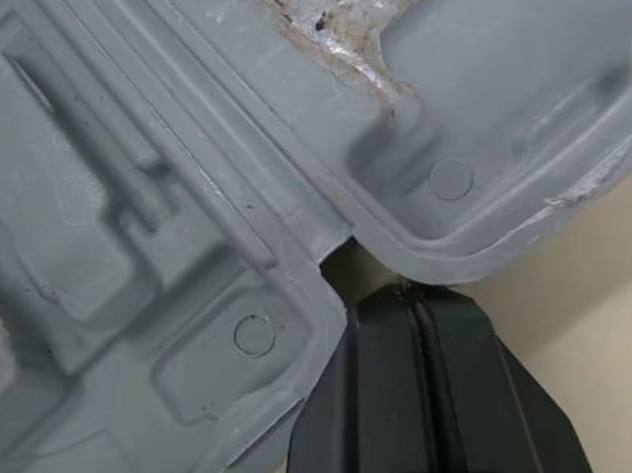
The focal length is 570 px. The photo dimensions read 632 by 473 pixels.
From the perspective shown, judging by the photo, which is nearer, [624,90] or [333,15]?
[624,90]

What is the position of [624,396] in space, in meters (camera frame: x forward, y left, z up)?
(0.089, -0.050, -0.026)

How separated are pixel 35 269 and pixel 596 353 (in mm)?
99

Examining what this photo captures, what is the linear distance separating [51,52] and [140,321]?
0.059 m

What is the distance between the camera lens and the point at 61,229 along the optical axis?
106 millimetres

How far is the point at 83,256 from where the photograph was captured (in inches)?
4.13

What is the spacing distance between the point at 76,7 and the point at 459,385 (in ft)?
0.330

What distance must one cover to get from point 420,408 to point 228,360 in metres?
0.046

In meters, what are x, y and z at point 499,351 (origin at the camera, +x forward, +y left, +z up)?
(0.073, -0.024, -0.015)

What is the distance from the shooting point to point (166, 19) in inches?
4.30

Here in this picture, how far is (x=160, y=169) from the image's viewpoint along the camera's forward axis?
0.343 feet

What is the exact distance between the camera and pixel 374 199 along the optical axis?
9.1cm

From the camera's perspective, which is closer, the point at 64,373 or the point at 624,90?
the point at 624,90

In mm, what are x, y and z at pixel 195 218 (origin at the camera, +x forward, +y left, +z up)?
(102, 21, 3)

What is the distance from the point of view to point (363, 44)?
0.349ft

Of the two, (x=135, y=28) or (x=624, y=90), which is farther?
(x=135, y=28)

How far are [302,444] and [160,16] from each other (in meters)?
0.085

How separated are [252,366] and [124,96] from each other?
54mm

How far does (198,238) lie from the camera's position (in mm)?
102

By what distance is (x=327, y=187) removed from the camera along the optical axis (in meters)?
0.091

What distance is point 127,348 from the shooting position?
0.106 metres
